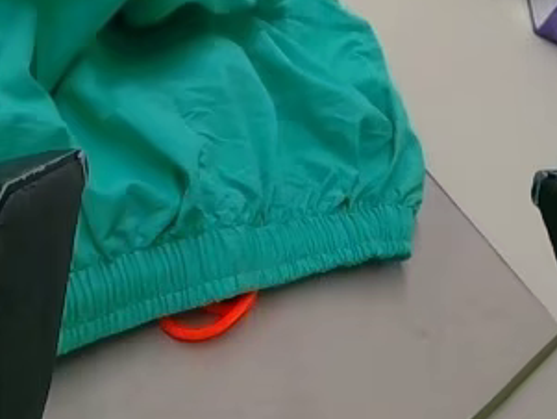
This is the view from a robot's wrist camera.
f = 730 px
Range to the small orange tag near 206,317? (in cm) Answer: Around 28.0 cm.
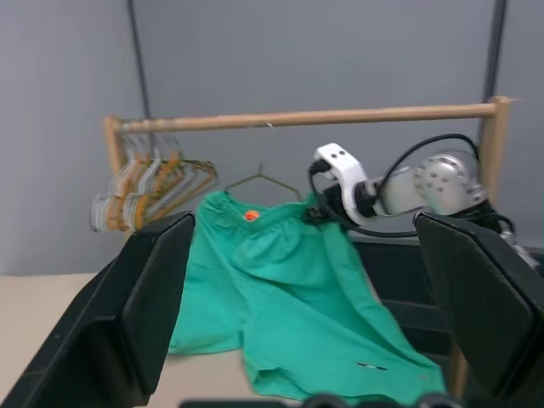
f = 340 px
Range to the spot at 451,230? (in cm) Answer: Around 8.4 cm.
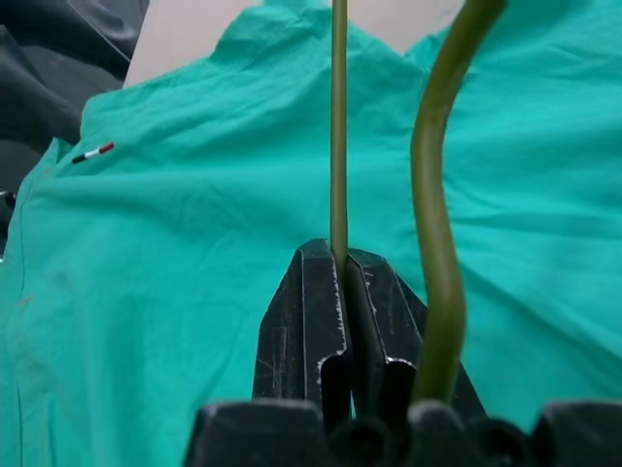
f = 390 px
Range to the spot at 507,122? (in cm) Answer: Around 14.6 cm.
